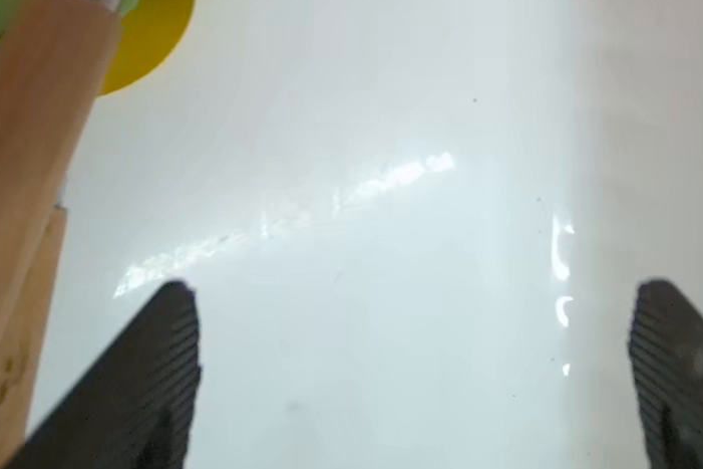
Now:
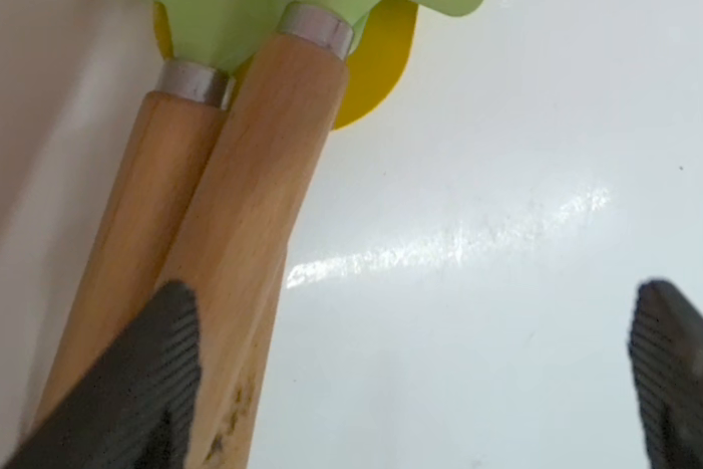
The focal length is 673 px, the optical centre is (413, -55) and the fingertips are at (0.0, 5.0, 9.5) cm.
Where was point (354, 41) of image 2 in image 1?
out of view
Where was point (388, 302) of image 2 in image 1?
[185, 257]
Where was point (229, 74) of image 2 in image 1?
out of view
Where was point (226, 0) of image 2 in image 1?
out of view
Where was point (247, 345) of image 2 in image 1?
[8, 312]
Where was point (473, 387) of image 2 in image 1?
[282, 332]
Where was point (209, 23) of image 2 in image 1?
out of view
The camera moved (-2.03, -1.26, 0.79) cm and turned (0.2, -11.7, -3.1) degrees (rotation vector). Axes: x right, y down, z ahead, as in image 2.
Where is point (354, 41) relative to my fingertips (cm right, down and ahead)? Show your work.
In image 1: out of view, so can't triangulate
Depth by eye ≈ 16.6 cm
Right of the camera ≈ -1.5 cm
Down from the camera ≈ 2.2 cm
Offset = (right, down, depth) - fingertips = (-1.5, 2.2, 16.6) - (0.0, 5.0, 9.5) = (-1.5, -2.8, 7.1) cm
Between the fingers? no
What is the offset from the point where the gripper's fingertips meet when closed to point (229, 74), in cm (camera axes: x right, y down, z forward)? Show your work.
In image 1: out of view, so can't triangulate
Depth by eye ≈ 15.7 cm
Right of the camera ≈ -4.3 cm
Down from the camera ≈ 2.8 cm
Offset = (right, down, depth) - fingertips = (-4.3, 2.8, 15.7) - (0.0, 5.0, 9.5) = (-4.3, -2.2, 6.2) cm
Between the fingers? no
